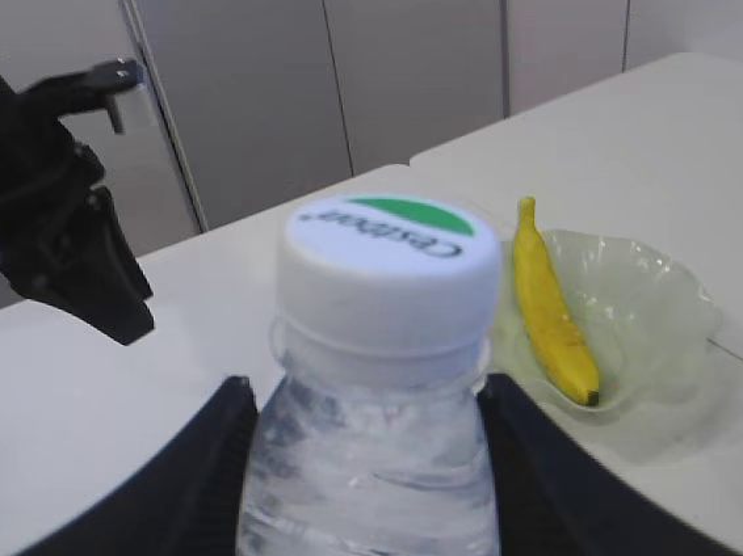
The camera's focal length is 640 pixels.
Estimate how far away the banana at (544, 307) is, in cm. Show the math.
True span ~ 4.2 cm
Opposite edges: (521, 316), (565, 300)
Span in the image = sqrt((565 - 521)**2 + (316 - 300)**2) = 47 px
Depth = focal length * true span / span in the image = 640 * 4.2 / 47 = 57.2 cm
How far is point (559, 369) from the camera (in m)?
0.506
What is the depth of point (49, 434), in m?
0.577
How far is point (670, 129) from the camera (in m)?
0.908
